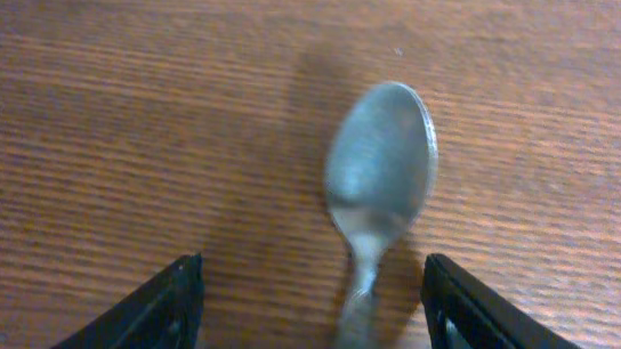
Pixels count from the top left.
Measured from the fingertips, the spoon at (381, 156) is 35 millimetres away.
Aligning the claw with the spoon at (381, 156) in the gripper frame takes 18 millimetres to the right and 27 millimetres up.
